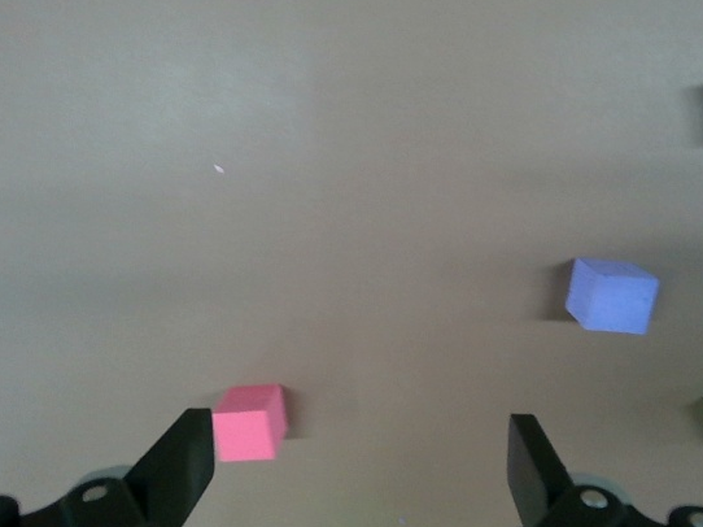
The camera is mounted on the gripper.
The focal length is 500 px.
### My fingers vs the pink block near x=249, y=417: how far apart, left to right? Give it in m.
left 0.144

### The pink block near x=249, y=417: still ahead of the fingertips after they advance 0.2 metres in the direction they face?
yes

